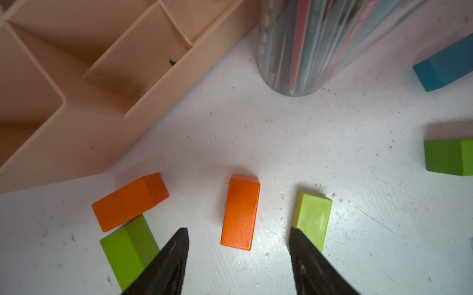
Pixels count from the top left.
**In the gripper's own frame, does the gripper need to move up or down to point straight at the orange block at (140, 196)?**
down

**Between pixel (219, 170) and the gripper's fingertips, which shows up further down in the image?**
the gripper's fingertips

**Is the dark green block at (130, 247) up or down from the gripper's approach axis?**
down

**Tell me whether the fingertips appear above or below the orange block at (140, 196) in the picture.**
below

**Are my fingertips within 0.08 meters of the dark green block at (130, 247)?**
nope

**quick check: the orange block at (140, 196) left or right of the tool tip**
left

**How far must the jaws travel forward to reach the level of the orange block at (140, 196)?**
about 0.059 meters

